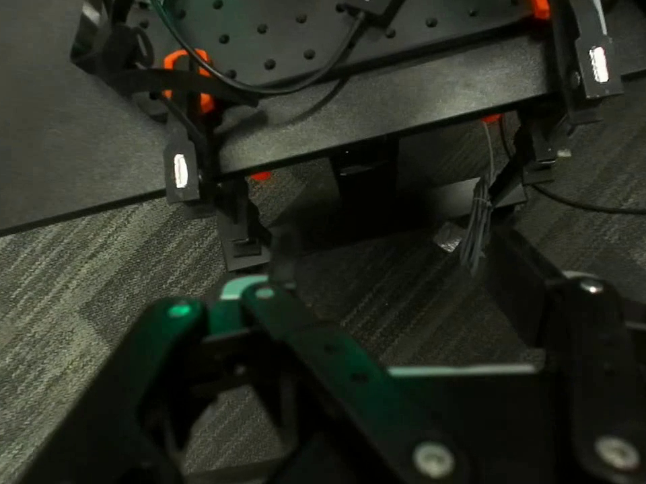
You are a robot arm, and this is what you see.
What's the range from the camera to the surface at (194, 279) in meters? Just the number. 1.29
Compare the depth of the surface at (360, 70) and the surface at (630, 381); which is closer to the camera? surface at (630, 381)
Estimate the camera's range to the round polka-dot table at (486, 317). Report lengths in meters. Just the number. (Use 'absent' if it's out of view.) absent
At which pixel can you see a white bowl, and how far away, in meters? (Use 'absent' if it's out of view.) absent
